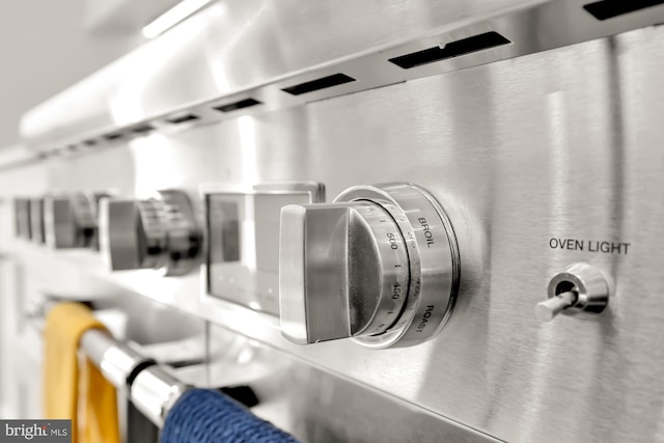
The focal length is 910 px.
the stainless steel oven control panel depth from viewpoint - 49.8 cm
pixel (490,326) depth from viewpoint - 35.4 cm
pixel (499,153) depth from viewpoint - 34.6 cm
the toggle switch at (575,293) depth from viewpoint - 31.7 cm
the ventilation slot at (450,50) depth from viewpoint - 35.8 cm
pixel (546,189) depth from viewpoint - 33.1 cm
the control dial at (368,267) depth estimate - 34.0 cm
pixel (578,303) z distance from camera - 31.5 cm
